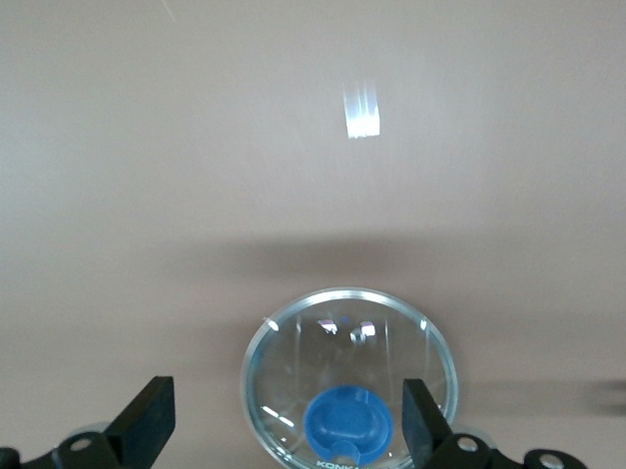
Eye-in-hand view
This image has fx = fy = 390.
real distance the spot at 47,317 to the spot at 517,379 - 0.40 m
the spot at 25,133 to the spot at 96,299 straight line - 0.15 m
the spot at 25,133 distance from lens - 0.31 m
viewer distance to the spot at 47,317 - 0.33 m
